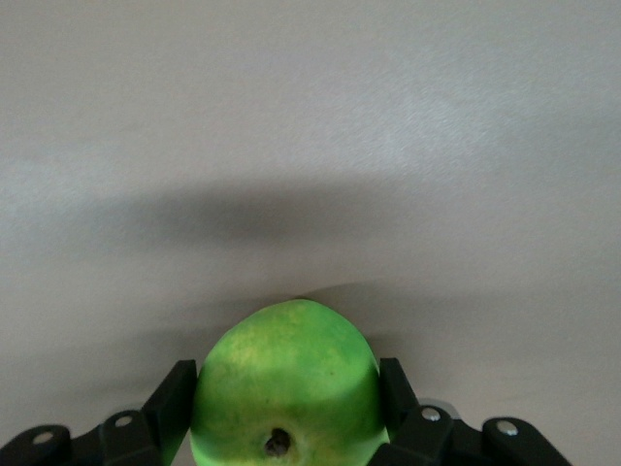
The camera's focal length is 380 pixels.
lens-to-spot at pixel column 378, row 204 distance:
17.4cm
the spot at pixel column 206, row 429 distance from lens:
12.7cm
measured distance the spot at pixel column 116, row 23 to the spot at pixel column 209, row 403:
16.5cm
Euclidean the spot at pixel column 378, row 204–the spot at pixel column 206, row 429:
11.5cm
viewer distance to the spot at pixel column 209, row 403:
12.8cm
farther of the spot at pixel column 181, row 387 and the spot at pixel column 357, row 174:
the spot at pixel column 357, row 174
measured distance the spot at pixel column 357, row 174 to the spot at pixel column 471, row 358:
10.7cm
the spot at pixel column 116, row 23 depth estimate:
16.6cm
